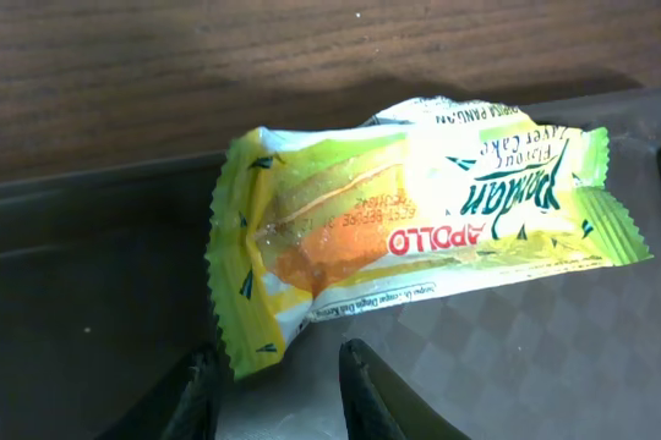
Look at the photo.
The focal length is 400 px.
Expressed in the hand's own frame, the displacement to the green-yellow snack wrapper is 3.8 centimetres right, 2.7 centimetres up and 2.1 centimetres forward.
